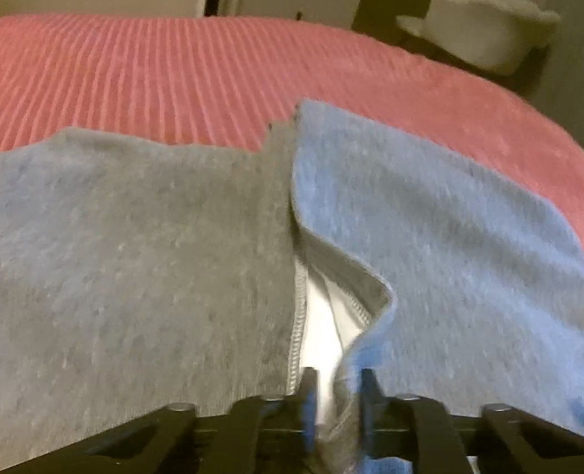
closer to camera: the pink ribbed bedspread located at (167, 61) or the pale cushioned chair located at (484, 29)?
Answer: The pink ribbed bedspread
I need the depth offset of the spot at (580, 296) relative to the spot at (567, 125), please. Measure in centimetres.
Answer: -98.1 centimeters
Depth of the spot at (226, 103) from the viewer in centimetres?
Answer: 32.6 centimeters
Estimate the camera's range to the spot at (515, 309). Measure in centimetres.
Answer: 19.6 centimeters
